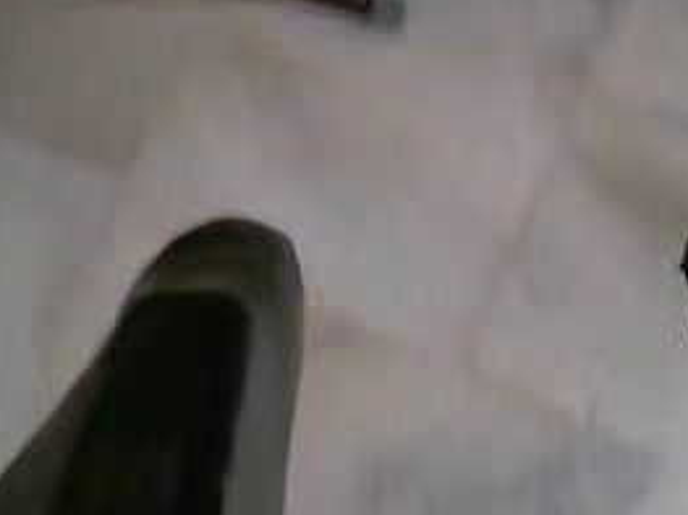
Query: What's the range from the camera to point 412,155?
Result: 69.7 cm
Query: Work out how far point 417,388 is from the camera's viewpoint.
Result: 66.0 cm
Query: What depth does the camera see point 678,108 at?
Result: 66.6 cm
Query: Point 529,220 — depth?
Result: 66.9 cm
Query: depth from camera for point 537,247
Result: 66.4 cm
